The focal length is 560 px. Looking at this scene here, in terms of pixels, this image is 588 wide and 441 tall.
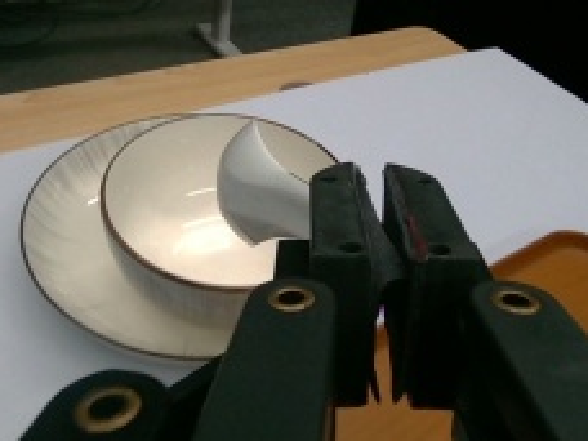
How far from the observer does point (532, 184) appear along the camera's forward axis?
1.373 feet

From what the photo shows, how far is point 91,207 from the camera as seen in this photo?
316 millimetres

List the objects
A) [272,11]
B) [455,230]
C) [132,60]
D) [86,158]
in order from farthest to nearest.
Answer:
[272,11], [132,60], [86,158], [455,230]

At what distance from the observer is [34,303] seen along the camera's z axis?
0.28 m

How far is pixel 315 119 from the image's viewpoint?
1.434 ft

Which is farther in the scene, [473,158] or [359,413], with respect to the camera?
[473,158]

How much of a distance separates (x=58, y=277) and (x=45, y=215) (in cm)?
3.9

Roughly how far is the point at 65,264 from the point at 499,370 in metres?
0.26

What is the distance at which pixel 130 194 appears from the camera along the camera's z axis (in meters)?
0.26

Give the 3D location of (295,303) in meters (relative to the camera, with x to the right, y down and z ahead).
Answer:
(0.000, 0.010, 0.072)

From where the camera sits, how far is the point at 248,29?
2085 millimetres

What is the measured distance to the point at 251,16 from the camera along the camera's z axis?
217.8 cm

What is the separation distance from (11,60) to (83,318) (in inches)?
65.29

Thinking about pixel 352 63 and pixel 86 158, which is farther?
pixel 352 63

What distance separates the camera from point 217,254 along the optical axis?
28.6 cm

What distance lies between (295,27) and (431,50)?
167.2cm

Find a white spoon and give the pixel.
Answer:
(261, 186)

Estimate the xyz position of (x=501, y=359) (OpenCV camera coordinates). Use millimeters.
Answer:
(23, 15, 62)
